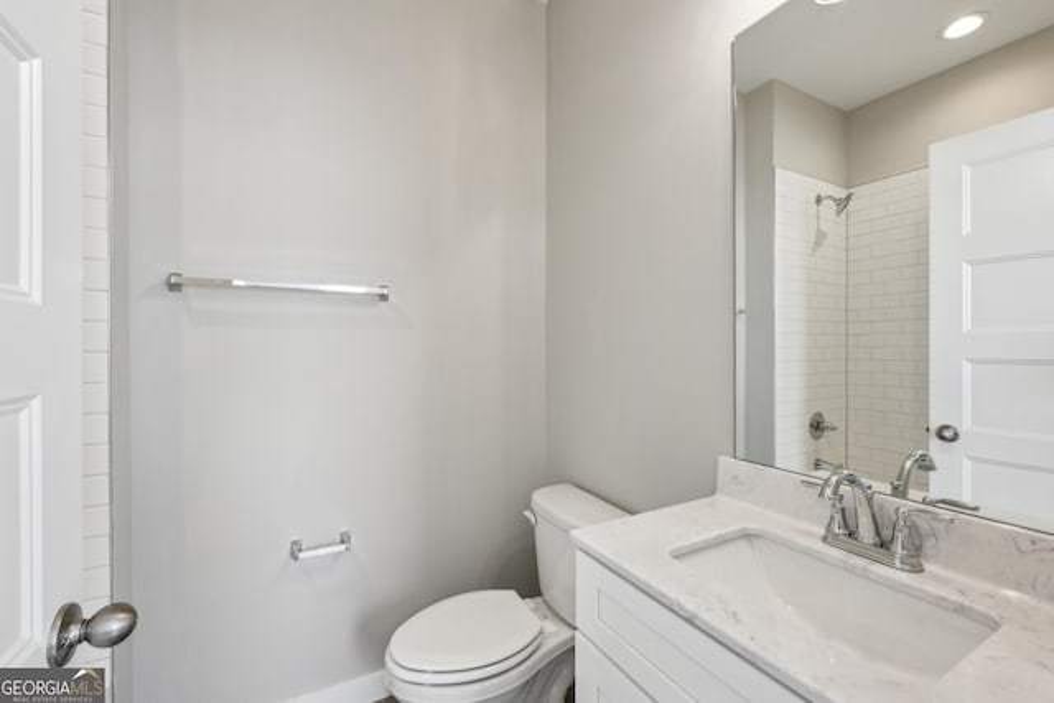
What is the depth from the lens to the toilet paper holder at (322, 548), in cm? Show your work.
Opposite edges: (289, 552), (352, 541)
Physical span parallel to the image plane ≈ 19.6 cm
Span in pixels = sqrt((352 - 289)^2 + (552 - 541)^2) = 64 px
Focal length ≈ 470 px
Depth = focal length * physical span / span in pixels = 470 * 19.6 / 64 = 143.9 cm
